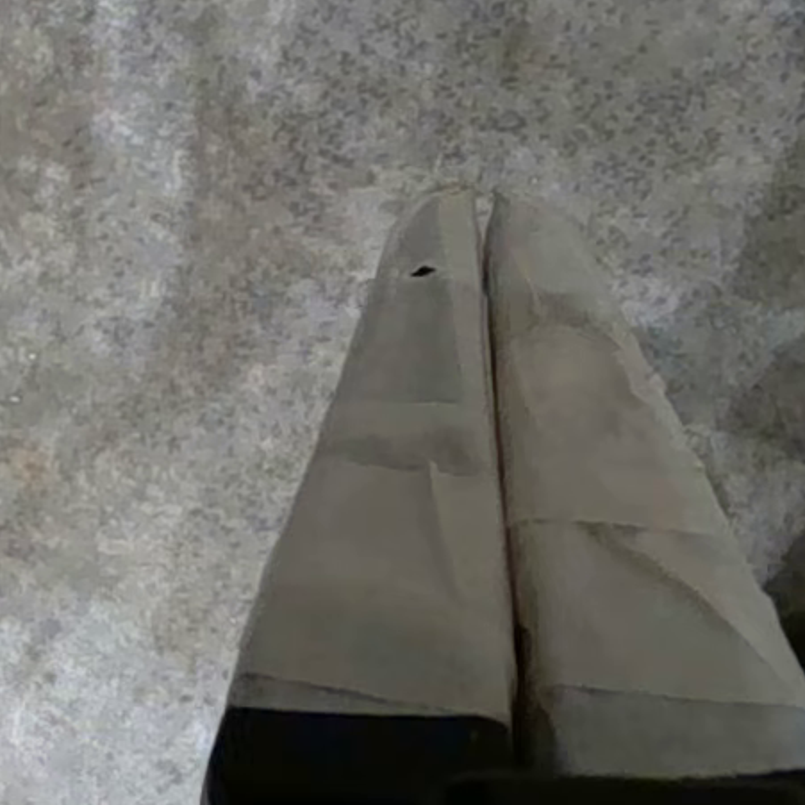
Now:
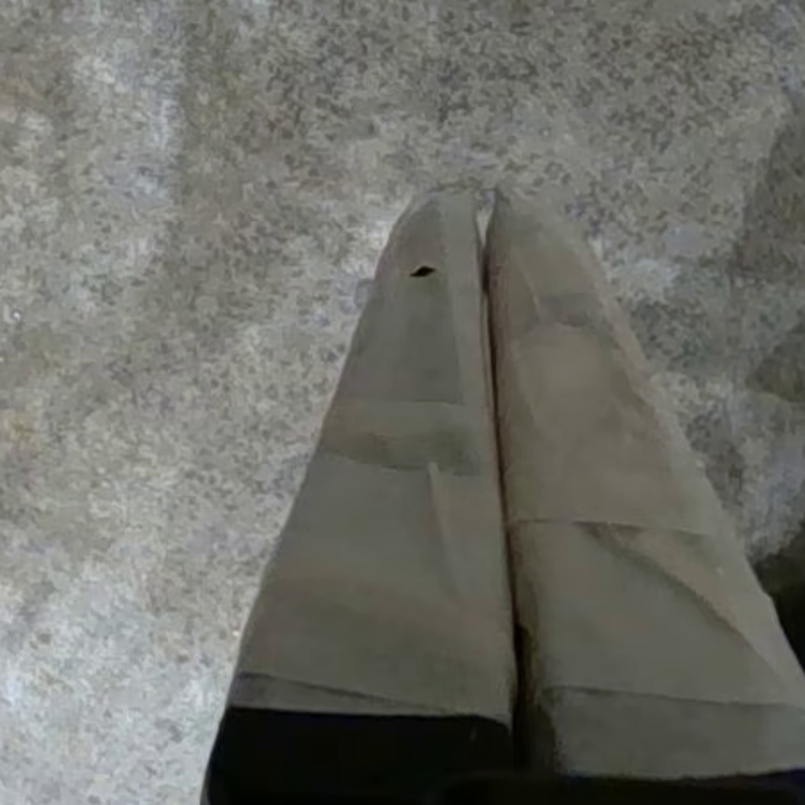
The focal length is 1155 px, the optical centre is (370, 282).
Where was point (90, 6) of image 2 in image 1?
[109, 62]
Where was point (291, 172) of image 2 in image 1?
[296, 218]
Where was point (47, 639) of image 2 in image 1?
[52, 680]
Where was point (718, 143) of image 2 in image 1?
[695, 190]
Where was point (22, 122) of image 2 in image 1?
[42, 171]
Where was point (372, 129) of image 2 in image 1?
[371, 177]
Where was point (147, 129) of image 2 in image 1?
[160, 178]
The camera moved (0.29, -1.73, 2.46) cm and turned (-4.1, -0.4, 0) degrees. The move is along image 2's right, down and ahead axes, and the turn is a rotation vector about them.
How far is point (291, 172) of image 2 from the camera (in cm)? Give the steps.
In image 1: (296, 218)
Lens distortion: small
Without the rotation = (296, 218) rotated by (4.1, 0.4, 0) degrees = (304, 135)
Shift in y = 135 − 172 = -37 px
Pixels from centre = 135 − 282 = -147 px
Depth = (focal length × move down − pixels from centre × move ahead) ÷ shift = (1155 × (-1.73) − (-147) × 2.46) ÷ (-37) = (-1998.15 − (-361.62)) ÷ (-37) = -1636.53 ÷ (-37) = 44.2 cm
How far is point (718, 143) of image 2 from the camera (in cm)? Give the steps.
In image 1: (695, 190)
Lens distortion: small
Without the rotation = (695, 190) rotated by (4.1, 0.4, 0) degrees = (706, 106)
Shift in y = 106 − 143 = -37 px
Pixels from centre = 106 − 282 = -176 px
Depth = (focal length × move down − pixels from centre × move ahead) ÷ shift = (1155 × (-1.73) − (-176) × 2.46) ÷ (-37) = (-1998.15 − (-432.96)) ÷ (-37) = -1565.19 ÷ (-37) = 42.3 cm
